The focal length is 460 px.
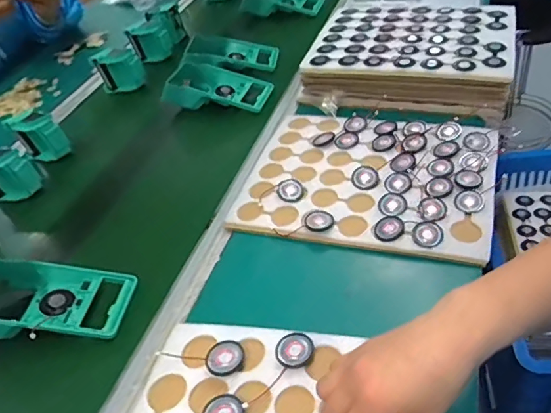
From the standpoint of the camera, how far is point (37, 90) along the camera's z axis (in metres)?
1.05

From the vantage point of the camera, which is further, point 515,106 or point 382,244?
point 515,106

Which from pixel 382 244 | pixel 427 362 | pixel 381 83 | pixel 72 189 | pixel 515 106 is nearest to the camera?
pixel 427 362

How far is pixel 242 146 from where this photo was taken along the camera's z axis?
0.82m

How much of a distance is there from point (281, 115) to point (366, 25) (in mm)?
231

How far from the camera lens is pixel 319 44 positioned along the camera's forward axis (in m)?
0.80

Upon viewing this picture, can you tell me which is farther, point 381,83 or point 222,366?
point 381,83

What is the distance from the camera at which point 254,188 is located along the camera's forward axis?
0.63 meters

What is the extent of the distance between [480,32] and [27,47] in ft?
3.53

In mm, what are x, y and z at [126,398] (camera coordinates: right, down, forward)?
(-140, 184, 454)

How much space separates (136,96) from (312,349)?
0.74 meters

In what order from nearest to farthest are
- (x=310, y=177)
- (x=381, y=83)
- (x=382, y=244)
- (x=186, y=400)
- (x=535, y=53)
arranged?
(x=186, y=400) < (x=382, y=244) < (x=310, y=177) < (x=381, y=83) < (x=535, y=53)

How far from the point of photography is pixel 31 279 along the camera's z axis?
0.59m

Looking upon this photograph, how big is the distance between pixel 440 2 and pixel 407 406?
3.383 ft

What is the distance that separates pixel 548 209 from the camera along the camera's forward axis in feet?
2.70

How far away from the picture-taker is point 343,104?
73.9 cm

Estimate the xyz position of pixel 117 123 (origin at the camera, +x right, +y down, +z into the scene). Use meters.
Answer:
(-0.317, -0.169, 0.995)

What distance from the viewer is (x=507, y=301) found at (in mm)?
303

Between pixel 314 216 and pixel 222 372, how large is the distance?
21.6cm

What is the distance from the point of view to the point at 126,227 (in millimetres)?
808

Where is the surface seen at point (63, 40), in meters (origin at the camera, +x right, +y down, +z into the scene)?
(-0.537, -0.426, 1.282)

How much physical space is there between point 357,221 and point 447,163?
0.15 meters
